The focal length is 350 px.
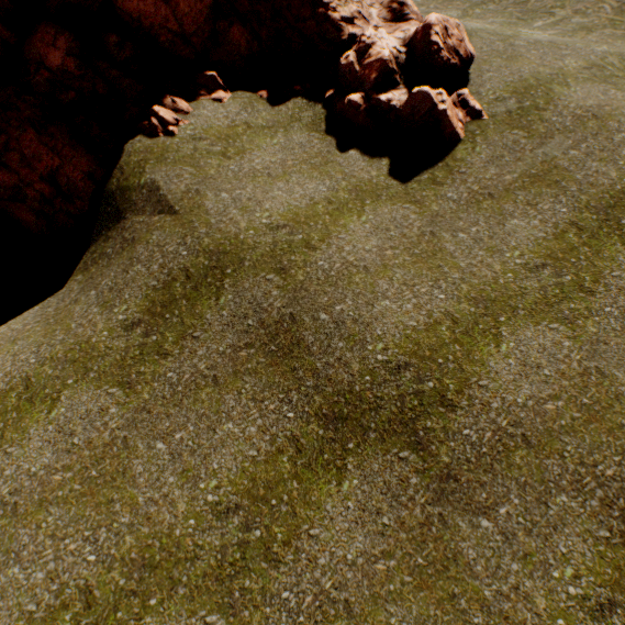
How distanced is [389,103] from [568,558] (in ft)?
26.3

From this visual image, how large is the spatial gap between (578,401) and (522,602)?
8.21 ft

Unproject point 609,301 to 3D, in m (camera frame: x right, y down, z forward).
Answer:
(4.56, -0.18, 5.50)

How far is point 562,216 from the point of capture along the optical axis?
6.30 meters

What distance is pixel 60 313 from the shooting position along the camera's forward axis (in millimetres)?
6529

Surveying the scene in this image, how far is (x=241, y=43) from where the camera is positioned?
28.3 feet

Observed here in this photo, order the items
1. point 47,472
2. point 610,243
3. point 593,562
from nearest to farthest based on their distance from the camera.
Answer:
point 593,562, point 47,472, point 610,243

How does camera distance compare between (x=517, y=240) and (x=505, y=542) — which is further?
(x=517, y=240)

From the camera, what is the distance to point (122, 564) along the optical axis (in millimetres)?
4493

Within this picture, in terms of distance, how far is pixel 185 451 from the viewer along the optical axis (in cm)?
505

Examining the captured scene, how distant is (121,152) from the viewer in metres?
7.42

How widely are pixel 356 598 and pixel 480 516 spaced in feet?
5.86

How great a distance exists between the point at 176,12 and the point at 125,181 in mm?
4407

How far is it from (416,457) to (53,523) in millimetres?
4850

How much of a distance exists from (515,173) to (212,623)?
8.57 metres

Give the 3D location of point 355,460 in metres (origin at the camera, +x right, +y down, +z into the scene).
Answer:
(0.58, 2.02, 4.92)

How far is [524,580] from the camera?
4.22 metres

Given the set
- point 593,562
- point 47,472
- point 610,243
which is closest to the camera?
point 593,562

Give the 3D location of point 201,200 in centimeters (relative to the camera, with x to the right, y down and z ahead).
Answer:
(-214, -217, 663)

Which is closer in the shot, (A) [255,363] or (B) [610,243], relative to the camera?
(A) [255,363]

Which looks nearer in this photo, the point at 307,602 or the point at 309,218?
the point at 307,602

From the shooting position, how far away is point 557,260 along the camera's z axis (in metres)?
5.92

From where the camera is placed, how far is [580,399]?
4862mm
